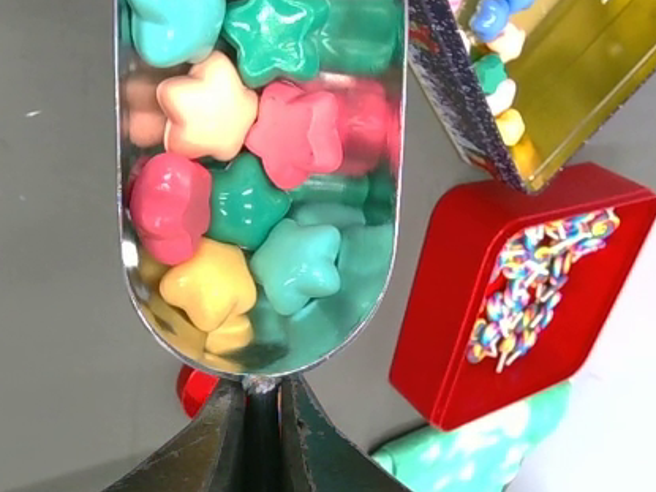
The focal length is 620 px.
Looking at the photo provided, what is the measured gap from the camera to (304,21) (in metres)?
0.129

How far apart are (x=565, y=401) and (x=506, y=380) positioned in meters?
0.153

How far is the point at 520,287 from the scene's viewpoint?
20.77 inches

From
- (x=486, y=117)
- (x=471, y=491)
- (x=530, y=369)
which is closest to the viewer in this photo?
(x=486, y=117)

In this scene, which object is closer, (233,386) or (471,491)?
(233,386)

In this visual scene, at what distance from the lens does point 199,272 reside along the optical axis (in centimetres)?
12.8

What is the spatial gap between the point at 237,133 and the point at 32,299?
0.209 metres

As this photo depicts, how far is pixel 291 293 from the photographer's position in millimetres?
131

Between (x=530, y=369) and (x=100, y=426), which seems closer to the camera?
(x=100, y=426)

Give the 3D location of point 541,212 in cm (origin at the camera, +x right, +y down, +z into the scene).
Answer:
(13.7, -2.1, 41.4)

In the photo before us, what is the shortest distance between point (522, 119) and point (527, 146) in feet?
0.066

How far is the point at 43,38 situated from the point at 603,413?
0.670 metres

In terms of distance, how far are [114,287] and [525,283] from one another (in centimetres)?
35.4

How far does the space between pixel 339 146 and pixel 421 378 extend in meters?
0.365

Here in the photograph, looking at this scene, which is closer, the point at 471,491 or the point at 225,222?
the point at 225,222

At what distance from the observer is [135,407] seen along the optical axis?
1.187ft

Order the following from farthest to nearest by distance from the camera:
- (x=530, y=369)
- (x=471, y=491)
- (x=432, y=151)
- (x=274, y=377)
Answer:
(x=471, y=491)
(x=530, y=369)
(x=432, y=151)
(x=274, y=377)

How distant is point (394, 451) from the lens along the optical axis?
0.538 m

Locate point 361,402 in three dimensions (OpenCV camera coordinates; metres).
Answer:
(0.027, 0.128, 0.502)

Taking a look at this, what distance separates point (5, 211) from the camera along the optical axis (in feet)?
0.867

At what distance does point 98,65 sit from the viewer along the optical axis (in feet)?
0.854

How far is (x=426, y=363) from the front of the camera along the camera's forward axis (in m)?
0.464

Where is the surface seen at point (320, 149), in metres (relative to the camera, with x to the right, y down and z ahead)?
(-0.002, -0.020, 0.133)
